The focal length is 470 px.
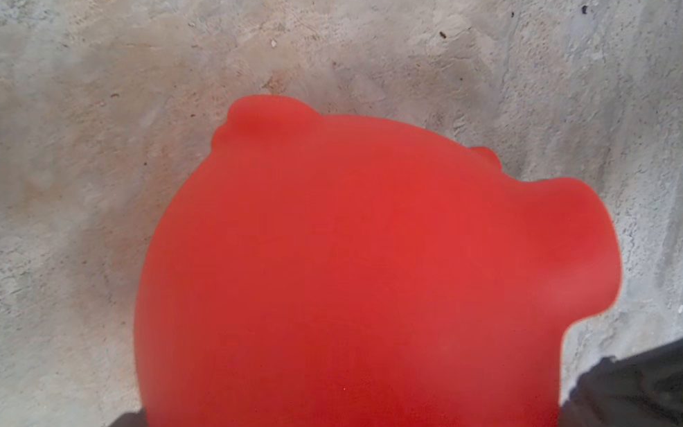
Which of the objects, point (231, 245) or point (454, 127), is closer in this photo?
point (231, 245)

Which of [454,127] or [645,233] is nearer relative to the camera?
[454,127]

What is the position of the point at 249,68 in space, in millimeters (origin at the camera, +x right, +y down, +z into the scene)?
(-30, -44, 146)

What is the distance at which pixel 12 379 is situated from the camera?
0.148 metres

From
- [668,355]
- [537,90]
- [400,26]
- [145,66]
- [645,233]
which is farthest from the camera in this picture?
[645,233]

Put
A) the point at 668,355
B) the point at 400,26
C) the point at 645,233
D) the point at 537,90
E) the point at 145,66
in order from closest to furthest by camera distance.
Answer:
the point at 668,355, the point at 145,66, the point at 400,26, the point at 537,90, the point at 645,233

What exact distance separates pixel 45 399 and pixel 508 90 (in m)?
0.187

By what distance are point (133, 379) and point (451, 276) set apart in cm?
12.2

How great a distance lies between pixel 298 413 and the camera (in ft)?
0.280

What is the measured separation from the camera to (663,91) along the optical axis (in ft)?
0.671

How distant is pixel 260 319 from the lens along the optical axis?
0.087m

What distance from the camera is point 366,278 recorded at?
8.5 centimetres

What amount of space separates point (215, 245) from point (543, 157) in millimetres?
150

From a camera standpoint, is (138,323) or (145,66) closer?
(138,323)

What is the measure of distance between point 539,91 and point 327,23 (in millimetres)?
92

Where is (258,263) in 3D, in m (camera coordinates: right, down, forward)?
(-0.015, 0.008, 0.088)

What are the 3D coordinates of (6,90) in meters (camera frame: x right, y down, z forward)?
(-0.092, -0.032, 0.128)

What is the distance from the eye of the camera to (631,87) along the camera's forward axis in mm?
198

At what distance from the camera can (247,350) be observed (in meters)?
0.087

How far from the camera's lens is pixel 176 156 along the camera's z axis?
0.146m

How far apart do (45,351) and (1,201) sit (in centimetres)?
4.5

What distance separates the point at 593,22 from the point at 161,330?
0.192m

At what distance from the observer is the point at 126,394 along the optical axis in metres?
0.161
